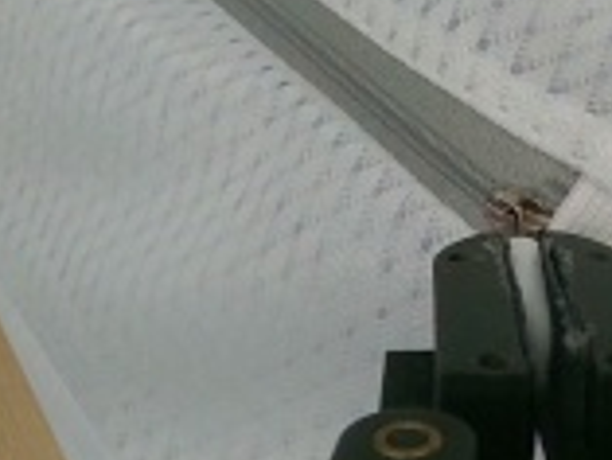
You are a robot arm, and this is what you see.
Question: How much distance separates the camera from the surface at (x=181, y=103)? Answer in a sentence.
Answer: The z-distance from the camera to the surface at (x=181, y=103) is 7.7 inches.

Question: distance camera the surface at (x=380, y=239)
Answer in a sentence.
Answer: From the viewpoint of this photo, the surface at (x=380, y=239) is 5.9 inches away.

Question: Distance of the surface at (x=270, y=204) from the lens? Answer in a sentence.
Answer: Measured from the camera, the surface at (x=270, y=204) is 6.7 inches away.

Question: Give the depth of the surface at (x=157, y=407) relative to the camera. Answer in a sentence.
Answer: The surface at (x=157, y=407) is at a depth of 6.9 inches.

Question: Give the depth of the surface at (x=372, y=267) relative to the camera. Answer in a sentence.
Answer: The camera sees the surface at (x=372, y=267) at a depth of 5.9 inches.

Question: Range to the surface at (x=434, y=146)? Answer in a sentence.
Answer: The distance from the camera to the surface at (x=434, y=146) is 6.0 inches.

Question: From where this photo was taken, how far away is the surface at (x=153, y=391)? Answer in a sentence.
Answer: Along the camera's viewing axis, the surface at (x=153, y=391) is 7.0 inches out.

